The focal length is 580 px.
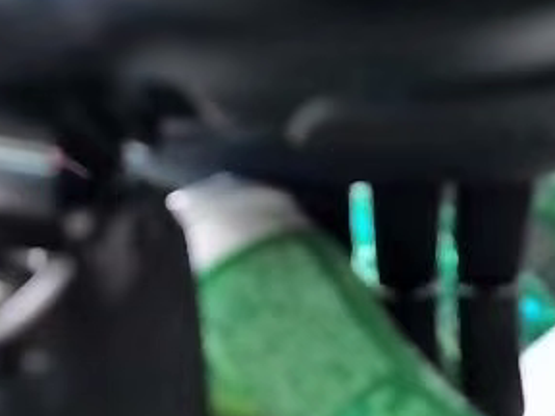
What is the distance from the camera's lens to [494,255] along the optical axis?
0.397 ft

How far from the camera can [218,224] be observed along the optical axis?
9.8 centimetres

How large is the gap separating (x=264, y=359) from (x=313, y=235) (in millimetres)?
23

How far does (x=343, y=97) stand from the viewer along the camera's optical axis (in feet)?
0.188

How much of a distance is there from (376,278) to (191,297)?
0.069 m

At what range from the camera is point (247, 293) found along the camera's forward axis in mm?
93

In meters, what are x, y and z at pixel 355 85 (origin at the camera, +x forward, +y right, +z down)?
(0.056, 0.007, -0.011)

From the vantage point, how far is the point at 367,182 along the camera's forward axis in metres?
0.083

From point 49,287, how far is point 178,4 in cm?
2.7

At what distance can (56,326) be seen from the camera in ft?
0.187

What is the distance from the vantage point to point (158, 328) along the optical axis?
0.065 m

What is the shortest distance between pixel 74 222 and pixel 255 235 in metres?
0.039

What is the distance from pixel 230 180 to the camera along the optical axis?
100 mm

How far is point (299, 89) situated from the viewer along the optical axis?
57 millimetres

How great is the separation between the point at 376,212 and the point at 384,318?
0.029 metres

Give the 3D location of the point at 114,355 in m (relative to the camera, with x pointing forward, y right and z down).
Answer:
(0.061, -0.016, 0.015)

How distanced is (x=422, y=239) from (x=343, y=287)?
0.033m

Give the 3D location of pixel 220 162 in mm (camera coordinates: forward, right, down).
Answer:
(84, -7, -6)
